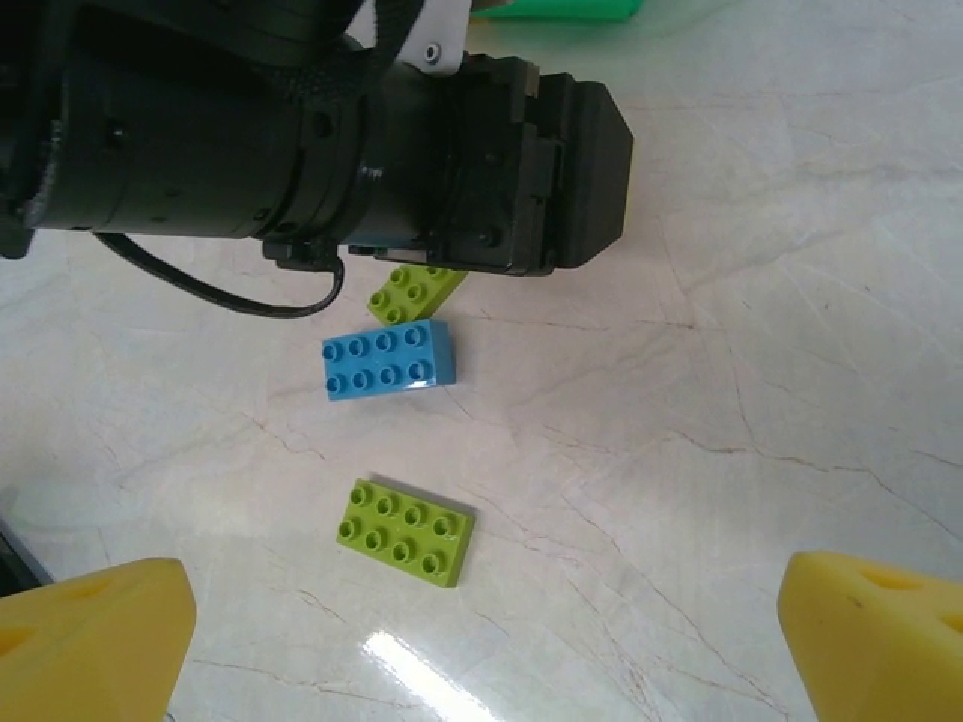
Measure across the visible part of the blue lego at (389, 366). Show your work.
Actual span ~ 3.0 cm
Opposite edges: (383, 328), (393, 391)
Span in pixels = sqrt((393 - 383)**2 + (391 - 328)**2) = 64 px
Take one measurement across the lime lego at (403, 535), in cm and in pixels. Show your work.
Actual span ~ 3.1 cm
Opposite edges: (394, 565), (416, 497)
Span in pixels = sqrt((416 - 394)**2 + (565 - 497)**2) = 71 px
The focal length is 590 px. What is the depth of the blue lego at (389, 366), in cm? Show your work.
Distance = focal length * actual span / span in pixels = 590 * 3.0 / 64 = 27.7 cm
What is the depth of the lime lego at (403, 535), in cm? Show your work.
Distance = focal length * actual span / span in pixels = 590 * 3.1 / 71 = 25.8 cm
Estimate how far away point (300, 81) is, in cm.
11.9
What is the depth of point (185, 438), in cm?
36.3
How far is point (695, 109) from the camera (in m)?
0.282
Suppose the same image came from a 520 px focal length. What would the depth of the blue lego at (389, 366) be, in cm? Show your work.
Distance = focal length * actual span / span in pixels = 520 * 3.0 / 64 = 24.4 cm
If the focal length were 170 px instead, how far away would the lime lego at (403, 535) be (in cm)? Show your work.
Distance = focal length * actual span / span in pixels = 170 * 3.1 / 71 = 7.4 cm
